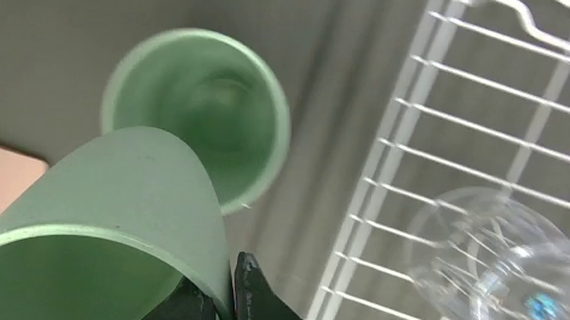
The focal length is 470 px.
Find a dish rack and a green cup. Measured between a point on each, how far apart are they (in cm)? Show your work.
Dish rack: at (493, 107), depth: about 32.1 cm
Green cup: at (195, 84), depth: about 34.2 cm
Offset across the image: about 20.8 cm
Depth offset = 34.2 - 32.1 = 2.1 cm
Total distance = sqrt(offset across the image^2 + depth offset^2) = sqrt(20.8^2 + 2.1^2) = 20.9 cm
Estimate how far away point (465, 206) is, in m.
0.333
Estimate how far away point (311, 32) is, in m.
0.326
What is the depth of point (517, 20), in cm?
30.5
